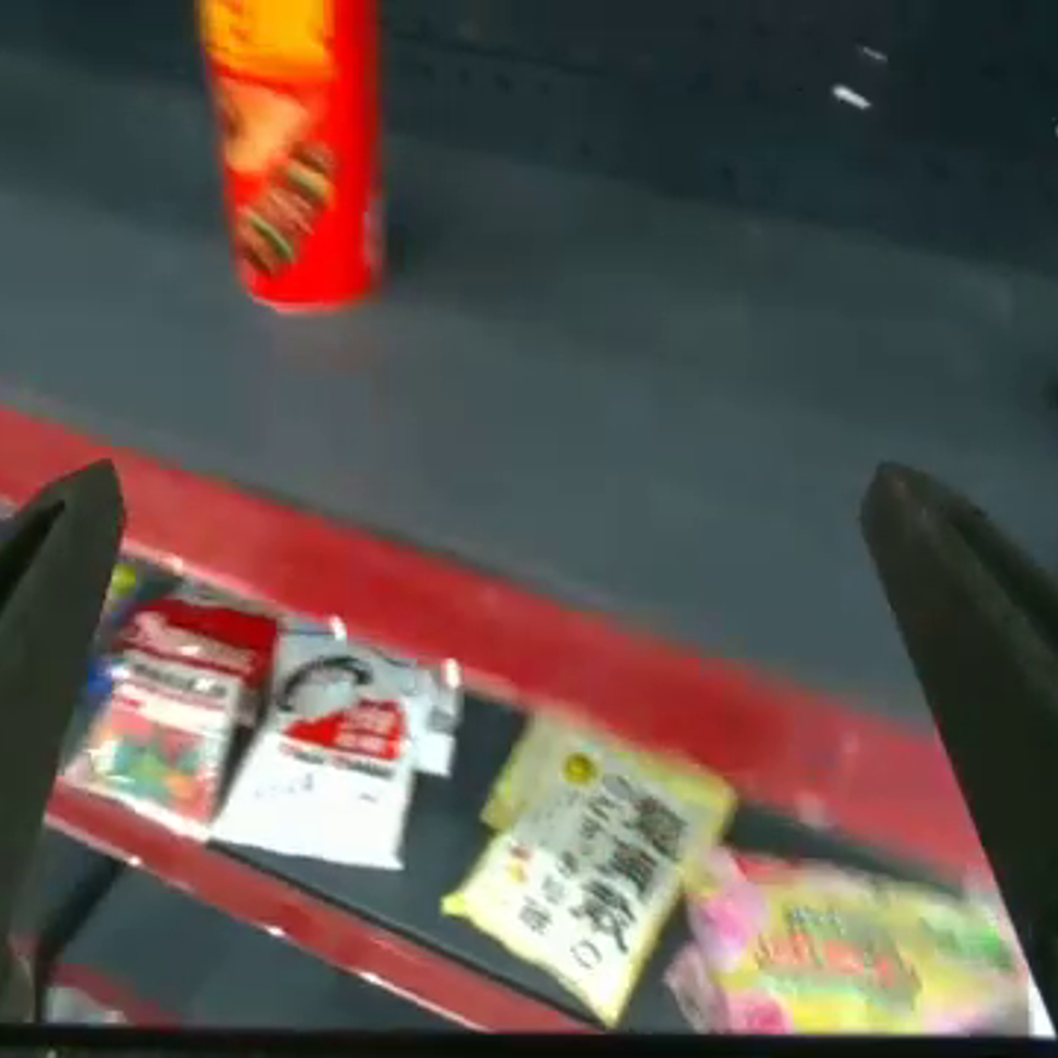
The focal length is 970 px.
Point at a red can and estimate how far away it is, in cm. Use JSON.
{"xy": [292, 148], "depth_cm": 37.9}
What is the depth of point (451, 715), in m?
0.74
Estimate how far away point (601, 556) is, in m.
0.34
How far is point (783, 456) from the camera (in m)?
0.37
